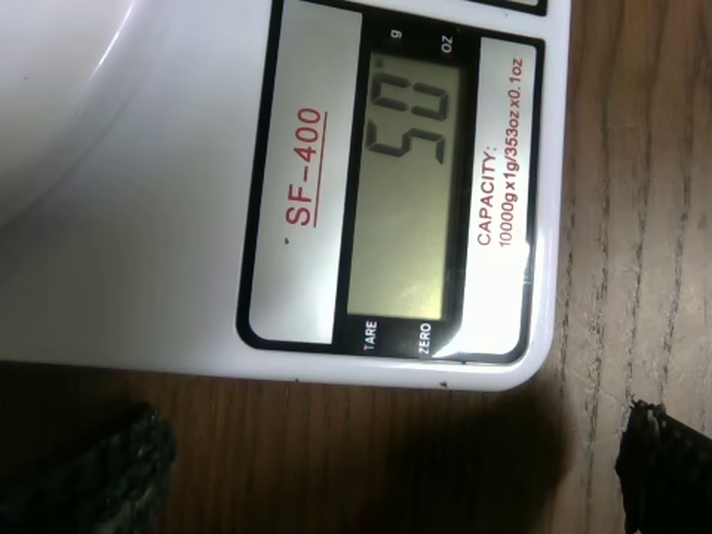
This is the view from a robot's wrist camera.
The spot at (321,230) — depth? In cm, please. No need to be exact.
9

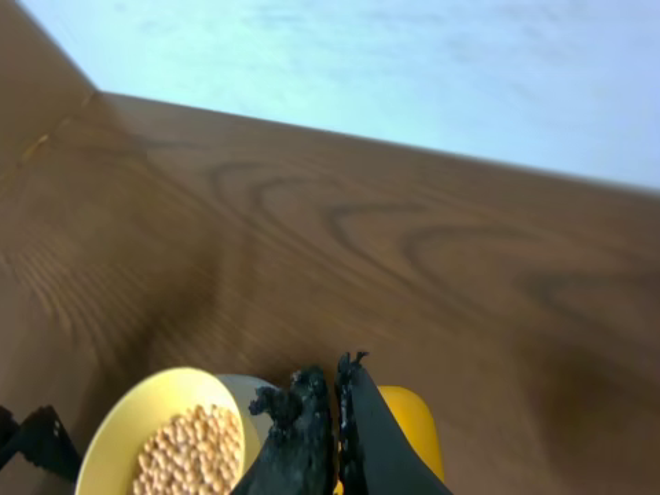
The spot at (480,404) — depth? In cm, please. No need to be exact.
30

